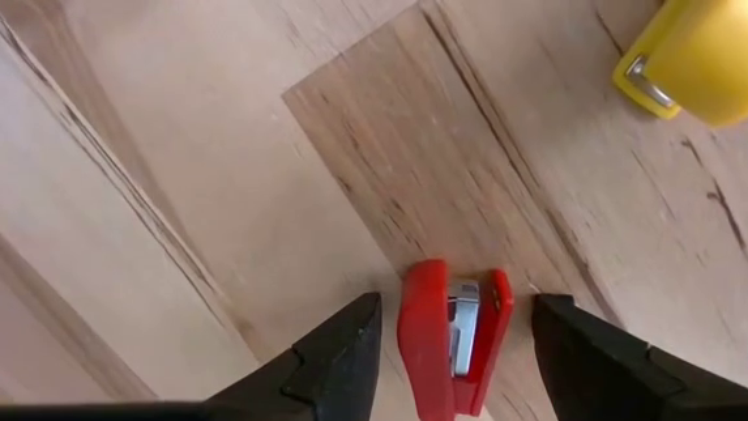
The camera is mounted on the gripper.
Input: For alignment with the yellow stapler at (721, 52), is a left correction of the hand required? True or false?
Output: false
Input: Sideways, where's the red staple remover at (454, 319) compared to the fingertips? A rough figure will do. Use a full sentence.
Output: The left-right offset of the red staple remover at (454, 319) with respect to the end effector is 3 mm left.
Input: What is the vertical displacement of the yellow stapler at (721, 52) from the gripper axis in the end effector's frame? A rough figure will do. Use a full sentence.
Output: According to the wrist camera, the yellow stapler at (721, 52) sits relative to the claw's center line at 60 mm up.
